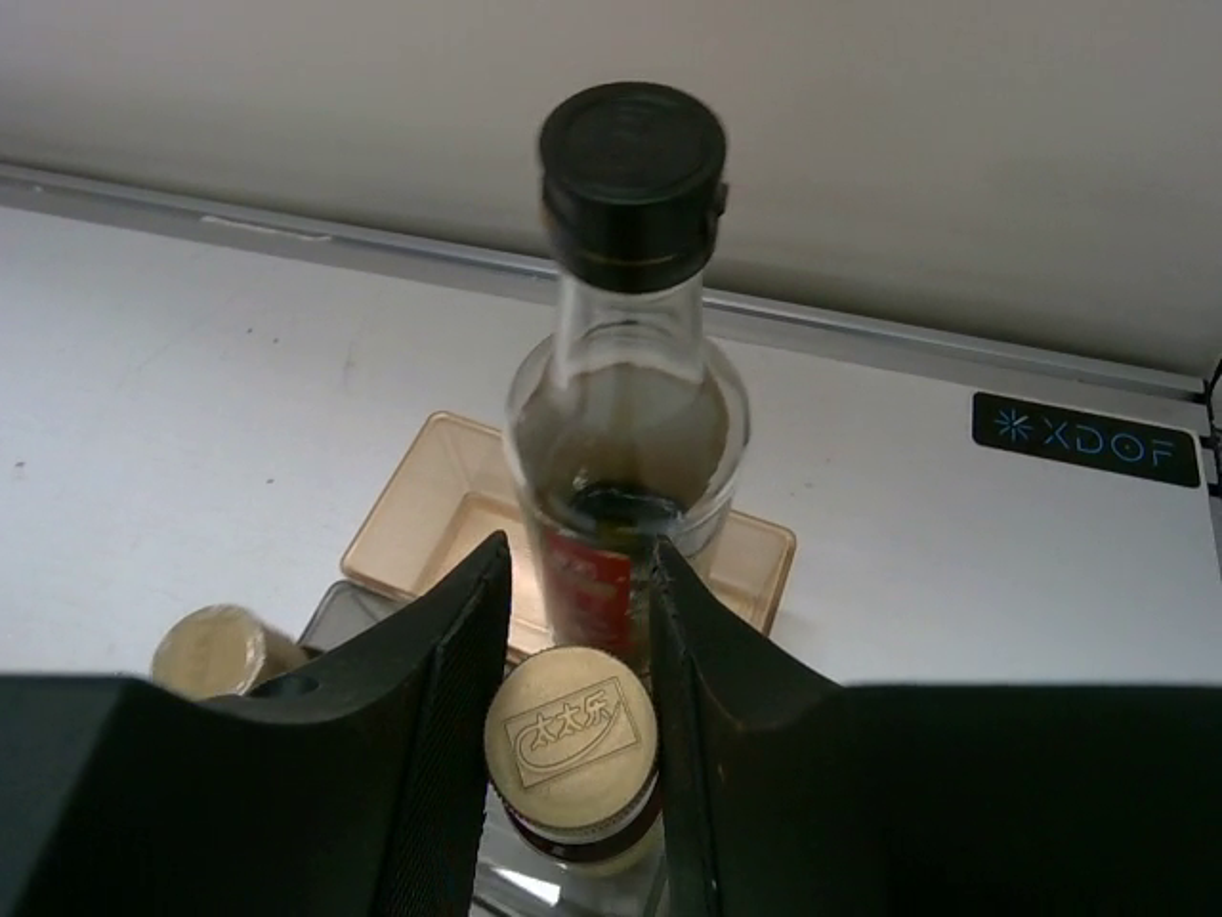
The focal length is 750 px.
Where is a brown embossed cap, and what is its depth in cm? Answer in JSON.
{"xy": [569, 730], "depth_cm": 11.2}
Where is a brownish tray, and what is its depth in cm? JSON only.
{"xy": [430, 507], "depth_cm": 34.0}
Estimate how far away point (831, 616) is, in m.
0.34
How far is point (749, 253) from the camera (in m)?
0.43
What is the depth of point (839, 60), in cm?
32.8
